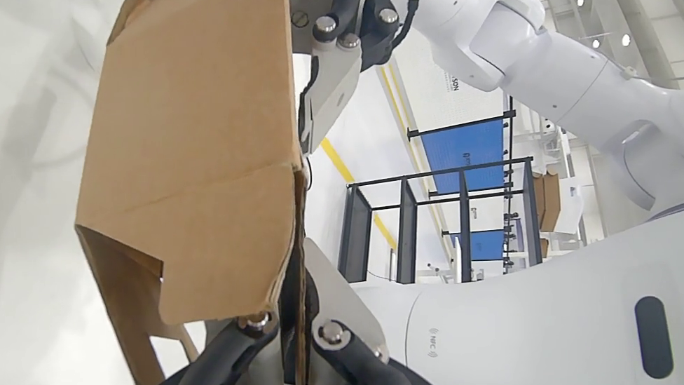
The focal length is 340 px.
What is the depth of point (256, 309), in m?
0.085
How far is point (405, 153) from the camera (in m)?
3.739
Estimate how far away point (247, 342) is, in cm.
8.7
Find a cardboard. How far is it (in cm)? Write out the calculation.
Location: (547, 195)
Opposite edges: (546, 173), (548, 231)
Size in the image = sqrt((548 - 546)**2 + (231 - 173)**2) = 58 px
True size ~ 30.6 cm
Distance from the camera = focal length * true size / size in the image = 340 * 30.6 / 58 = 179.4 cm
